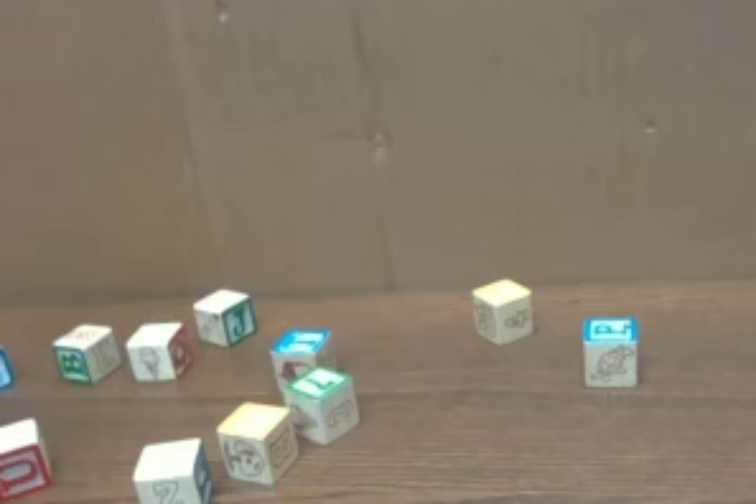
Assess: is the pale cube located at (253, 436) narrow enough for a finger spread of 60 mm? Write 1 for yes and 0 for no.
1
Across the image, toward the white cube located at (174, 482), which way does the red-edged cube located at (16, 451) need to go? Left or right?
right
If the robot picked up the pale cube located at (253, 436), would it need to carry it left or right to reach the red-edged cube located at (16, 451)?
left
